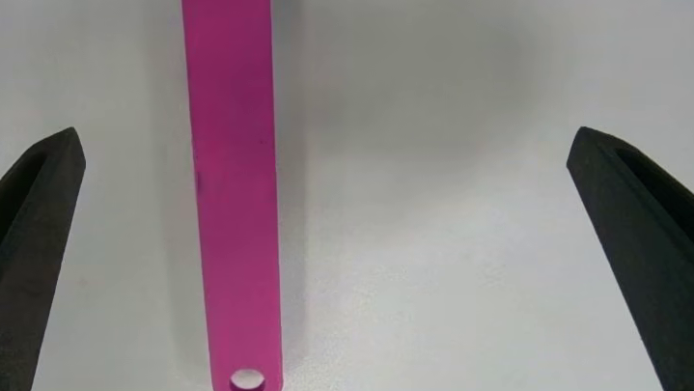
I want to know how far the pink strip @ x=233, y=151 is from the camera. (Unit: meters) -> 0.149
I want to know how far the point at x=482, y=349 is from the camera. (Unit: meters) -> 0.190
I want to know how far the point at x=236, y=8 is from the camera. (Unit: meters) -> 0.136
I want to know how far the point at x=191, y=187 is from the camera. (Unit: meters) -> 0.160
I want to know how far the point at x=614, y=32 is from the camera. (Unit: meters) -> 0.160
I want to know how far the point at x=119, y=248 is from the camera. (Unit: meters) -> 0.163
